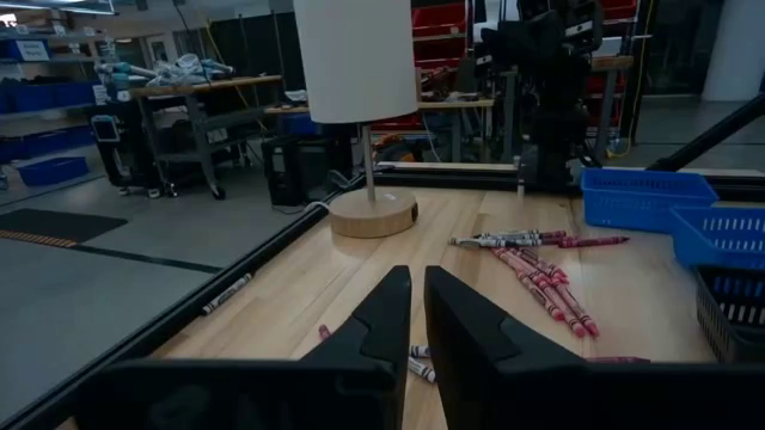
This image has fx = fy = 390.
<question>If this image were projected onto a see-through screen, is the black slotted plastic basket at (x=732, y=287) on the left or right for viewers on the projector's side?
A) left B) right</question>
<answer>B</answer>
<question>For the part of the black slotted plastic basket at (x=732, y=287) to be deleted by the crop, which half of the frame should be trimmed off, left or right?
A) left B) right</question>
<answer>B</answer>
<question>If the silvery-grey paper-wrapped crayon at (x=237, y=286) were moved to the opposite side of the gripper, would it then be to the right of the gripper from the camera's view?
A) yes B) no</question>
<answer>A</answer>
